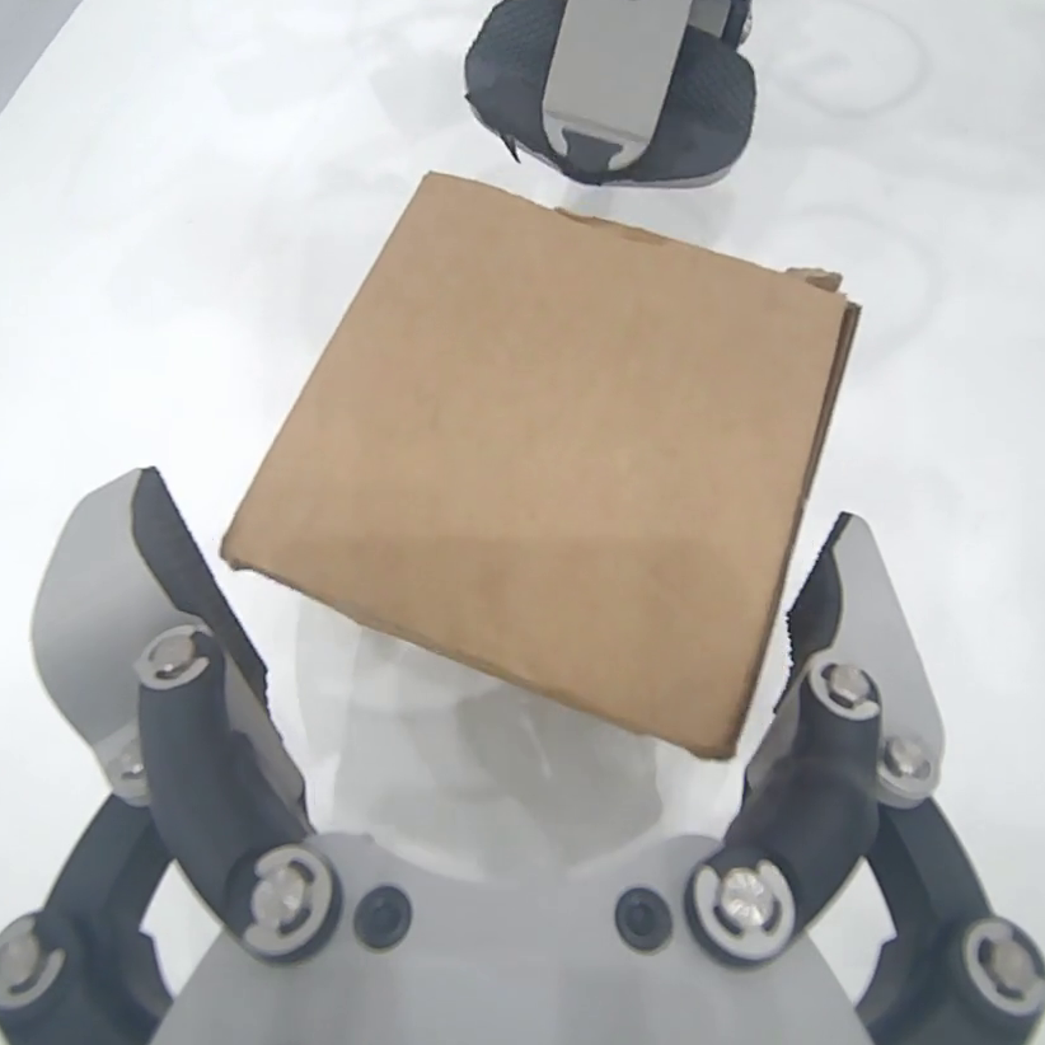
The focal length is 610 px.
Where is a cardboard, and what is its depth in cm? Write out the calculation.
Location: (543, 458)
Edge pixels: (327, 349), (796, 526)
Apparent size = √((796 - 327)² + (526 - 349)²) = 501 px
Real size ≈ 8.2 cm
Depth = focal length · real size / apparent size = 610 · 8.2 / 501 = 10.0 cm
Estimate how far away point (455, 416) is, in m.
0.10
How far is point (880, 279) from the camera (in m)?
0.20
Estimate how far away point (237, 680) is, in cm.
7.9
